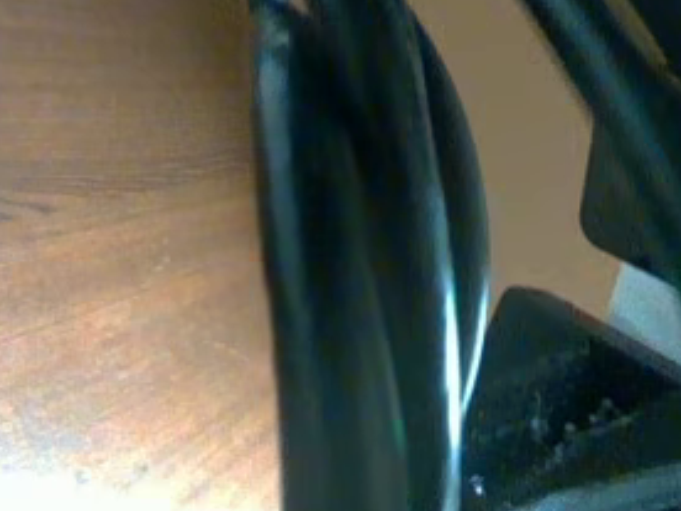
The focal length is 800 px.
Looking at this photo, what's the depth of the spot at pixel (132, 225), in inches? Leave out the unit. 25.7
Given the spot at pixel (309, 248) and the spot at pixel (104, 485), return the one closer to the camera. spot at pixel (309, 248)
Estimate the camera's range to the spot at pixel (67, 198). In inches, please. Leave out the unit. 23.5
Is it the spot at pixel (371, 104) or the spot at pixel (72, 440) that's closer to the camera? spot at pixel (371, 104)
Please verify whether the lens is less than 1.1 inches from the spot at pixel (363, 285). No
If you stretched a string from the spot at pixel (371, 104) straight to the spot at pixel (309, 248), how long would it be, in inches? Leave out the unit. 0.6
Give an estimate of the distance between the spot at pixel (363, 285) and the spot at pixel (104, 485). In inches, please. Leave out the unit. 21.7
